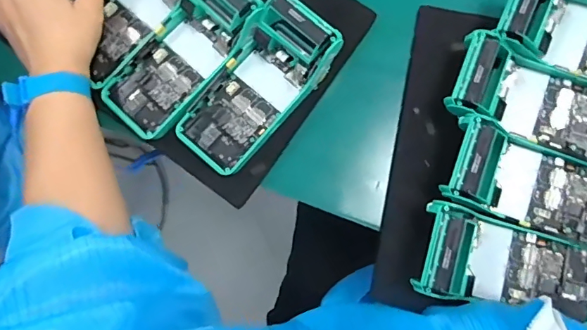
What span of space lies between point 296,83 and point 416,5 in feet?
0.517

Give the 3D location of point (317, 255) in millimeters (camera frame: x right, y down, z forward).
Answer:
(36, 124, 633)

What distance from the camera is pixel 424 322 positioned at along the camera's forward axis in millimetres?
296

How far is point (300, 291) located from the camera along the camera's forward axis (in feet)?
2.134

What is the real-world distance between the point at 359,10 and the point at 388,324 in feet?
1.038

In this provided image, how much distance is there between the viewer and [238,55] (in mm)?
435

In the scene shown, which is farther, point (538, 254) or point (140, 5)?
point (140, 5)

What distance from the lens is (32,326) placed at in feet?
0.966

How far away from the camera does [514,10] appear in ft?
1.218

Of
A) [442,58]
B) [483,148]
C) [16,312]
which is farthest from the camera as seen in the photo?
[442,58]

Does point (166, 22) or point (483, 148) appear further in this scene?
point (166, 22)

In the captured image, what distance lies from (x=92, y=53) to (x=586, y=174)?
19.06 inches

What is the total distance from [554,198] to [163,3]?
17.06 inches

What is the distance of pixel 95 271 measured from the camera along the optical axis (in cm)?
31.7

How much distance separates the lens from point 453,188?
36.6 centimetres

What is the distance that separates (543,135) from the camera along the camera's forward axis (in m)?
0.405

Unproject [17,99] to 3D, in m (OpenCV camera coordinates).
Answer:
(-0.238, -0.058, 0.399)

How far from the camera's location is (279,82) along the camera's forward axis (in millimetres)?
441

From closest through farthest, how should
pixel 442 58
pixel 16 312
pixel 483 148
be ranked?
pixel 16 312
pixel 483 148
pixel 442 58

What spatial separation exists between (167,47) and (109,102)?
0.257ft

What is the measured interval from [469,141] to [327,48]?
0.490ft

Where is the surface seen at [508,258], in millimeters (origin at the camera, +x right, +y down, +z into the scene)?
(197, 85, 400)
